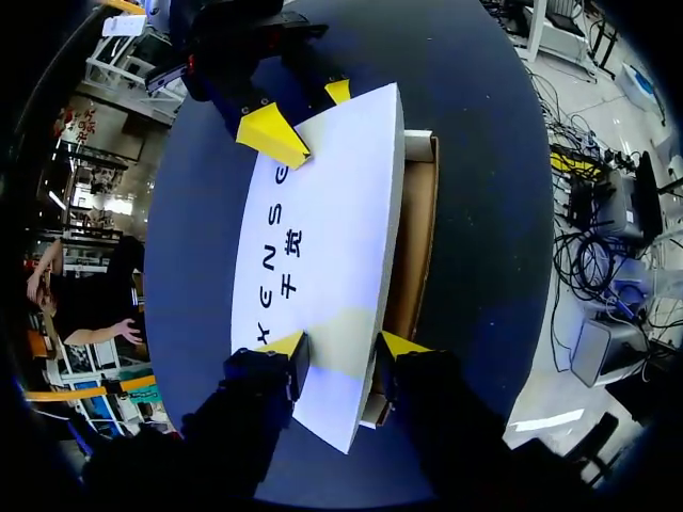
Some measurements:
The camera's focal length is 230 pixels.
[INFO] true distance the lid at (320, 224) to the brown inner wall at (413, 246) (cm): 7.0
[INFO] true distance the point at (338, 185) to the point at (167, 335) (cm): 44.1
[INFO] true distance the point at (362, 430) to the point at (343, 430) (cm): 9.2
